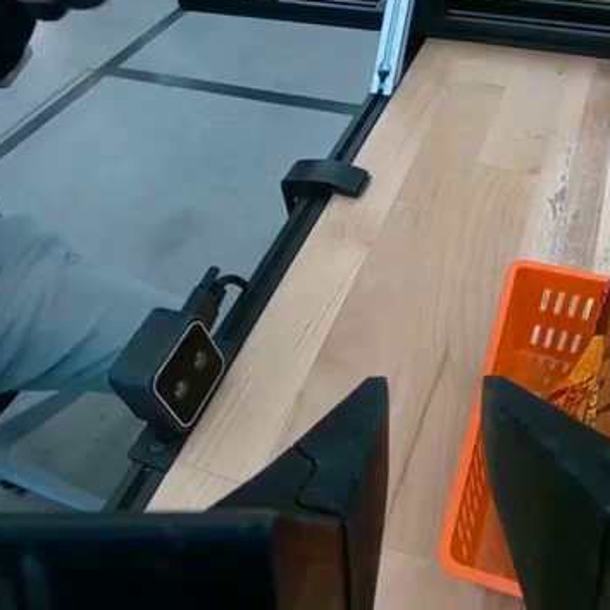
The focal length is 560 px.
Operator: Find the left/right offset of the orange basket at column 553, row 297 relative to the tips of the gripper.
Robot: Best guess: 7.4 cm right.
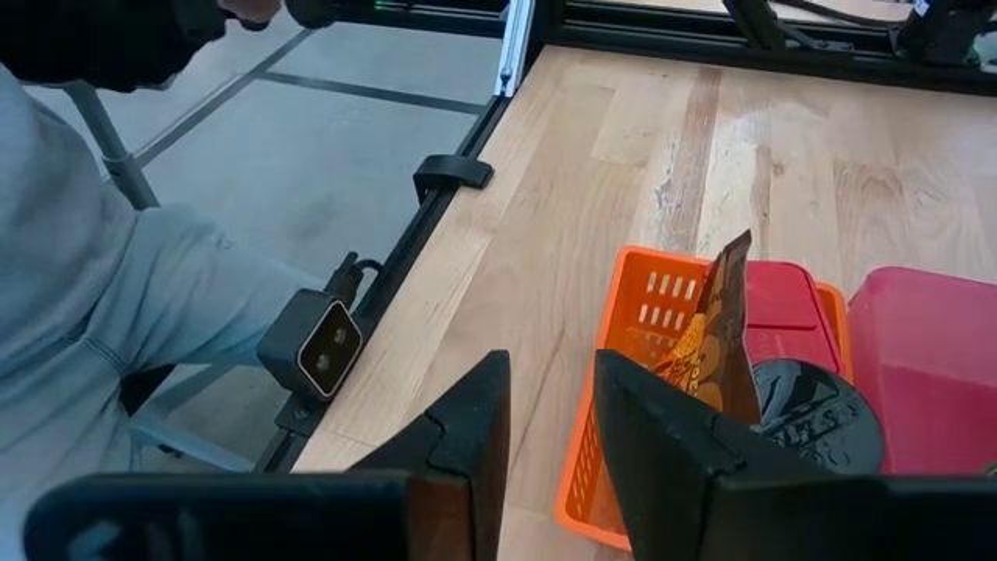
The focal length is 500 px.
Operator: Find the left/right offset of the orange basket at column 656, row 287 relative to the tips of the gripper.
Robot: Best guess: 7.3 cm right.
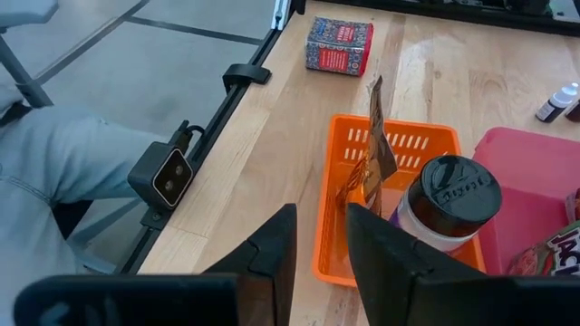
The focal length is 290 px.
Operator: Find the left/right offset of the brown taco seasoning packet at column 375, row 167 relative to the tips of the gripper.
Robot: Best guess: 4.1 cm right.
